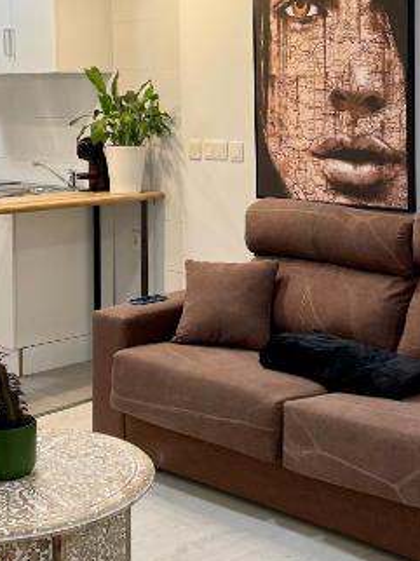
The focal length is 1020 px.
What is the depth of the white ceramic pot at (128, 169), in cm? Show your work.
Opposite edges: (125, 145), (125, 194)
Real size ≈ 25.2 cm
Size in the image = 194 - 145 = 49 px
Depth = focal length · real size / size in the image = 1020 · 25.2 / 49 = 524.6 cm
